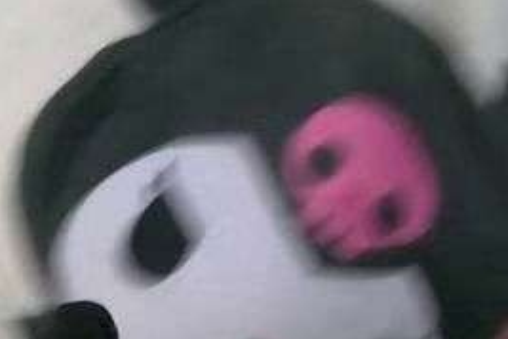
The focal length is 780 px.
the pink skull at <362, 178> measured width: 1.3 inches
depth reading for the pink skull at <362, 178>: 7.5 inches
